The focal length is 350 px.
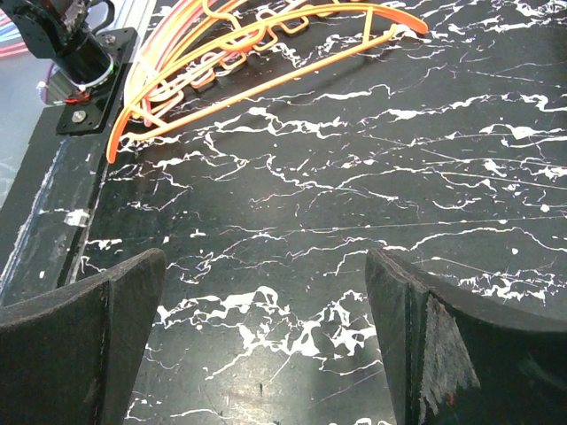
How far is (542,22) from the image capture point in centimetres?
37.6

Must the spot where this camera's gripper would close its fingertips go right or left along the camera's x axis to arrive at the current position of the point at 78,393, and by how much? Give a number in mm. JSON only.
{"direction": "left", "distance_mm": 42}

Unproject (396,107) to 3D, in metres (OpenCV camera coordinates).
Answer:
(0.119, -0.115, 0.367)

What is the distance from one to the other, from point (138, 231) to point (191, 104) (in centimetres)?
17.5

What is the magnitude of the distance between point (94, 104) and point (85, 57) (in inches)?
2.29

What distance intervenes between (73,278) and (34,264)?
61 mm

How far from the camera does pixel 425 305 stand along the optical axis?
0.295ft

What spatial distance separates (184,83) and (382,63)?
0.236 meters

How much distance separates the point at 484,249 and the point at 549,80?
0.199m

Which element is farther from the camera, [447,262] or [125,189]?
[125,189]

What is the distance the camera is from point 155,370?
298 mm

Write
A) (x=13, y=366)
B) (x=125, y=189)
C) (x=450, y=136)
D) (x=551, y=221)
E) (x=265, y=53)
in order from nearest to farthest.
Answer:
(x=13, y=366)
(x=551, y=221)
(x=450, y=136)
(x=125, y=189)
(x=265, y=53)

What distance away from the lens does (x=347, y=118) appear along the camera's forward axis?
1.227 feet

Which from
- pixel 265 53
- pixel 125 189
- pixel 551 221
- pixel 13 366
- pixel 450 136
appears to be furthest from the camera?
pixel 265 53

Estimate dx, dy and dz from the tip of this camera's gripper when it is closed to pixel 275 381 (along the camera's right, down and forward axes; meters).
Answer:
(0.002, 0.115, 0.126)

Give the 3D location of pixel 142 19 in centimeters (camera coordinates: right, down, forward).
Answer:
(-22.6, -31.3, 54.8)

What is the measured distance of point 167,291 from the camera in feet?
1.078

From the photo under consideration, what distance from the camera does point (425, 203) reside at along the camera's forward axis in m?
0.315

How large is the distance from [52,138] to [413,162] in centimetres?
45.5

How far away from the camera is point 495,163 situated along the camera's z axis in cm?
31.7

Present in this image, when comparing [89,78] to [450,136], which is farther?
[89,78]

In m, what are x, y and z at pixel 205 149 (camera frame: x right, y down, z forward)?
(-0.090, -0.076, 0.397)

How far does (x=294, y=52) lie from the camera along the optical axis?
43.5 centimetres

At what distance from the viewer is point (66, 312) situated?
8.0cm

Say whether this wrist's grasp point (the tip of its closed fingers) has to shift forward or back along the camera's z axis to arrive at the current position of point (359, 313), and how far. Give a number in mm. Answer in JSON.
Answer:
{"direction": "forward", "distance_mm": 136}

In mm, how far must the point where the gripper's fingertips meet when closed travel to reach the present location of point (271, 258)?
174

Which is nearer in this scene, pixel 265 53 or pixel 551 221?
pixel 551 221
